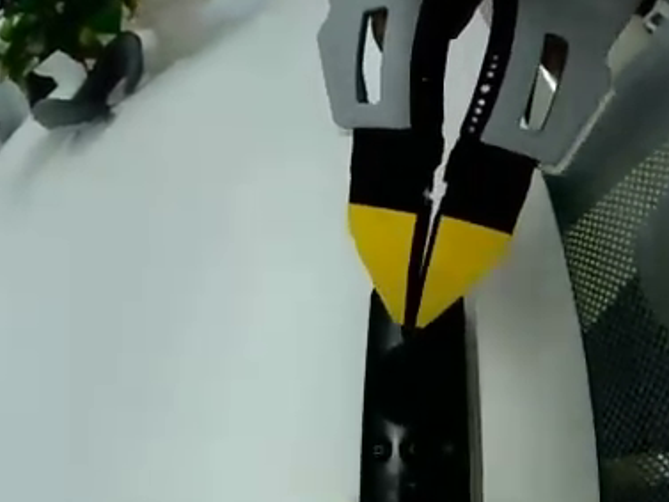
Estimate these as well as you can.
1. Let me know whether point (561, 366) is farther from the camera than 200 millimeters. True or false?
False
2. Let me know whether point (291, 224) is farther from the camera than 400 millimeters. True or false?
False
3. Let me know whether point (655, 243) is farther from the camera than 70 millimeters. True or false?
True
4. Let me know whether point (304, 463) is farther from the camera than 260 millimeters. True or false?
False
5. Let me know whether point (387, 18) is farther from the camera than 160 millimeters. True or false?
False
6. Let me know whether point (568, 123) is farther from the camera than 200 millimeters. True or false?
False
